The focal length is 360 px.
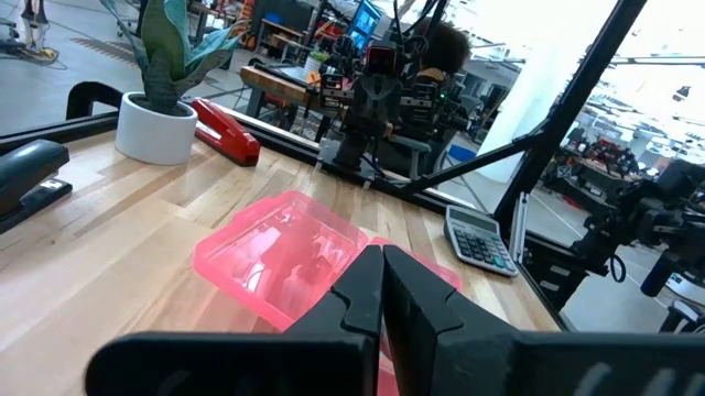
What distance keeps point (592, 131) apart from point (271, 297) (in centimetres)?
556.9

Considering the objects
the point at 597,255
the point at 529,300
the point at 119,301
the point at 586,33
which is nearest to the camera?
the point at 119,301

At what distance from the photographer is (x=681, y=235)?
665 millimetres

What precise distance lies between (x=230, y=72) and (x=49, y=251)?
5399 millimetres

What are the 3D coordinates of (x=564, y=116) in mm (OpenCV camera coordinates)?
(411, -166, 693)

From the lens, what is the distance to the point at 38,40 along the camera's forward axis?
3299mm

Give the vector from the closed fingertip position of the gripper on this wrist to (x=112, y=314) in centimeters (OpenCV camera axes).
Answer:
(-19.7, 6.9, 16.3)

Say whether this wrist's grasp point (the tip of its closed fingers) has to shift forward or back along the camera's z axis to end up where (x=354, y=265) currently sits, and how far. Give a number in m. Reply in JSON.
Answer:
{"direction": "back", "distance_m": 0.022}

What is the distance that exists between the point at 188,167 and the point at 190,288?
265 mm

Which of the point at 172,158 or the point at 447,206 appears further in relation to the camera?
the point at 447,206

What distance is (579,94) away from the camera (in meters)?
0.68

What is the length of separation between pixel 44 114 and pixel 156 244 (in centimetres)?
274.5

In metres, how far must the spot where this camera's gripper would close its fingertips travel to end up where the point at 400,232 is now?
0.51

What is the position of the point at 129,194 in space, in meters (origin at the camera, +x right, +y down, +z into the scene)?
(-0.267, -0.008, 0.419)

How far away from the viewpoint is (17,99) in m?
2.36

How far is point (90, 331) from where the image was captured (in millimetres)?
254

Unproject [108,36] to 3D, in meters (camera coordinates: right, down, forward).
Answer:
(-3.267, -2.177, 4.678)

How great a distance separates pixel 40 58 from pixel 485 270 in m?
4.26

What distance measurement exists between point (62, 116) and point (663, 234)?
3164mm

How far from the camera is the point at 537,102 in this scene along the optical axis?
4562mm

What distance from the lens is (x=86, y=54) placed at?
3.74m

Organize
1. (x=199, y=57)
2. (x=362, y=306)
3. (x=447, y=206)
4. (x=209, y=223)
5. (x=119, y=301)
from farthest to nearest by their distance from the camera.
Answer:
(x=447, y=206)
(x=199, y=57)
(x=209, y=223)
(x=119, y=301)
(x=362, y=306)

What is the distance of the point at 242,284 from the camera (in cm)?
35.1

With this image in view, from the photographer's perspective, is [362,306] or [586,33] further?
[586,33]

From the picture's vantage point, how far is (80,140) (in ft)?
1.59

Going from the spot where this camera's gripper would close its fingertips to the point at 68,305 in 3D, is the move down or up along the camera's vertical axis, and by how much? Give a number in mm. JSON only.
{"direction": "down", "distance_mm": 60}

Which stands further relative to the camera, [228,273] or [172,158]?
[172,158]
